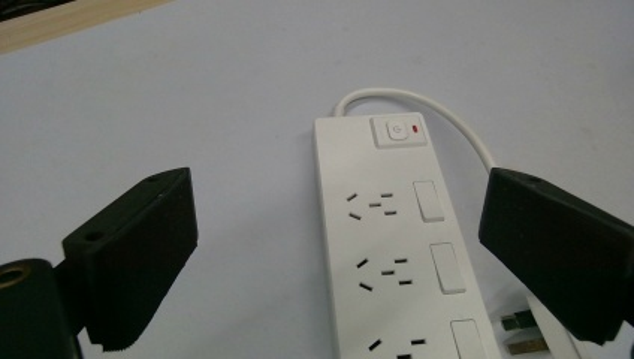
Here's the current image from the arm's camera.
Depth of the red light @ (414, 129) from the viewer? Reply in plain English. The camera sees the red light @ (414, 129) at a depth of 0.241 m.
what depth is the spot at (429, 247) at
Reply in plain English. The spot at (429, 247) appears at a camera distance of 0.197 m.
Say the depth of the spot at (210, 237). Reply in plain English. The spot at (210, 237) lies at roughly 0.226 m from the camera.
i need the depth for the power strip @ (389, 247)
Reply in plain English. The depth of the power strip @ (389, 247) is 0.198 m.
